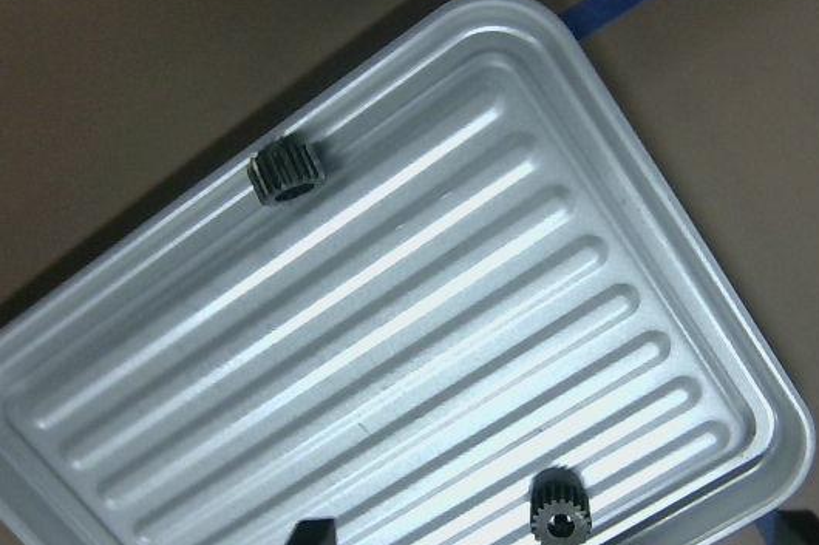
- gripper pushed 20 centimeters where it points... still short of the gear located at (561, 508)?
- No.
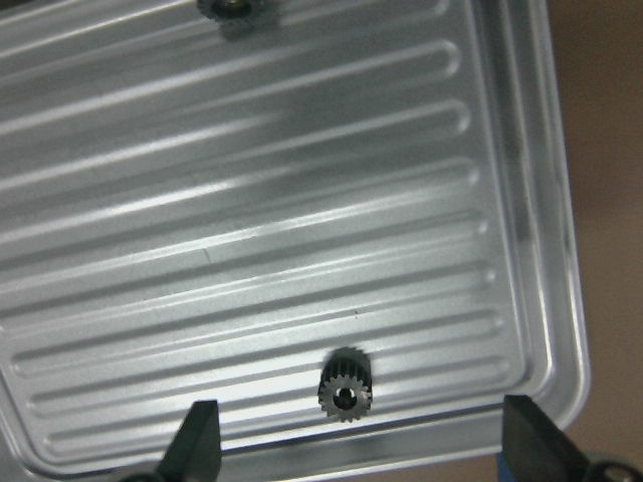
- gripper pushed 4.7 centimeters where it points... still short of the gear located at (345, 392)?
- No.
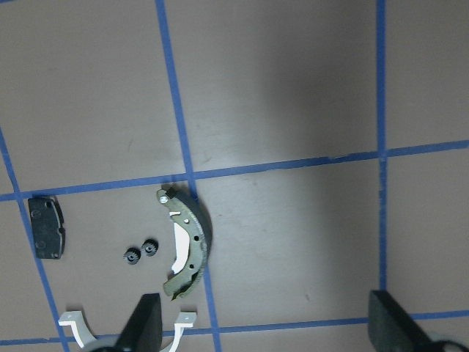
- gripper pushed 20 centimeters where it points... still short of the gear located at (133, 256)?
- Yes.
